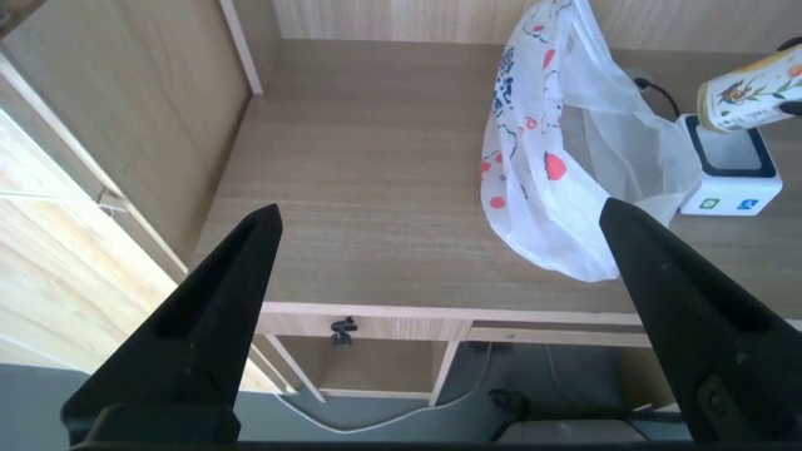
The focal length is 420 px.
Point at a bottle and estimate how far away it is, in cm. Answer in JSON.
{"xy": [752, 93], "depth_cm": 42.7}
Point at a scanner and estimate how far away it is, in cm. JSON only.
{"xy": [734, 169], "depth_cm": 47.6}
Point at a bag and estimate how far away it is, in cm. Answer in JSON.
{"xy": [550, 163], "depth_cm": 40.4}
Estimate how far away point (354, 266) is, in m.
0.454
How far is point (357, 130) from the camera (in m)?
0.573
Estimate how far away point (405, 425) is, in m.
1.035
